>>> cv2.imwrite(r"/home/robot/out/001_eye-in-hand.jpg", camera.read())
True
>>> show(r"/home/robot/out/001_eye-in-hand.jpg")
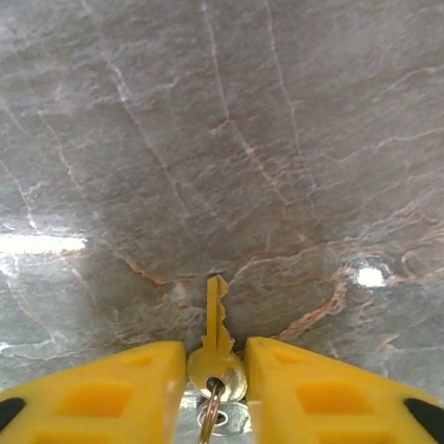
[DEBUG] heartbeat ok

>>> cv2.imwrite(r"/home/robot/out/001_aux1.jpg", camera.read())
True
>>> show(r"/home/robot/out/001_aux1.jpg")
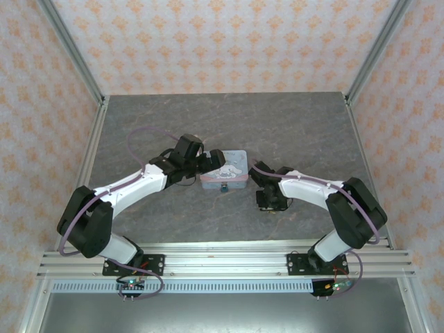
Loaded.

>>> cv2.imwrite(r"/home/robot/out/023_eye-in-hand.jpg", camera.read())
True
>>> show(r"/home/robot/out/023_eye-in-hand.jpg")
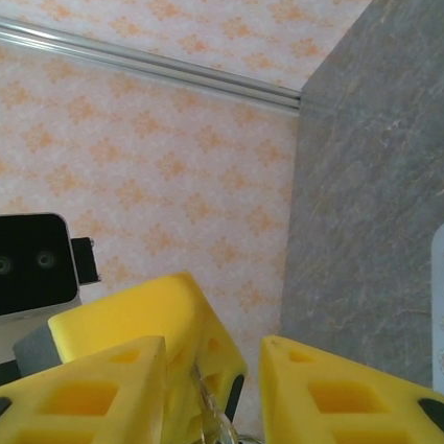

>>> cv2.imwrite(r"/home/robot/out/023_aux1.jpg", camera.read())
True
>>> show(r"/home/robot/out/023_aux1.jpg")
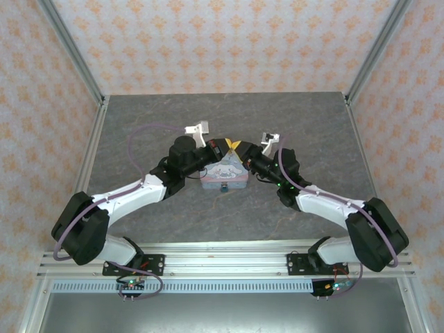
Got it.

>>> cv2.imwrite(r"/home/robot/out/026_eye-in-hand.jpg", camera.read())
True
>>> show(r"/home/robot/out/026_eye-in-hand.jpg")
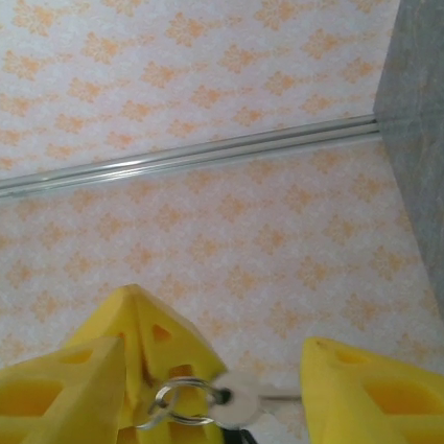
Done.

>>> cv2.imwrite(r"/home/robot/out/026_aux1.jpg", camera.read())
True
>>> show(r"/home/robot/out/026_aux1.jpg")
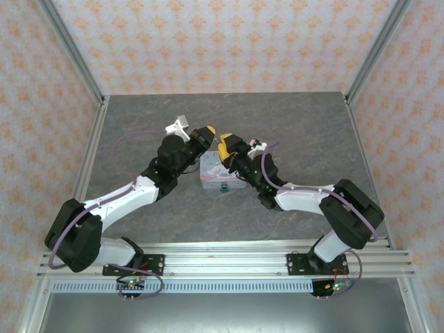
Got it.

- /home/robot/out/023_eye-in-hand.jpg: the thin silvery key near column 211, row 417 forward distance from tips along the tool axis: 7mm
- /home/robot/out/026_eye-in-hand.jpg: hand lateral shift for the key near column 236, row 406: 7mm to the right
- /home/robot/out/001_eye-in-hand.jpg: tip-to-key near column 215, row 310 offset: 0mm to the right; 15mm up; 2mm back
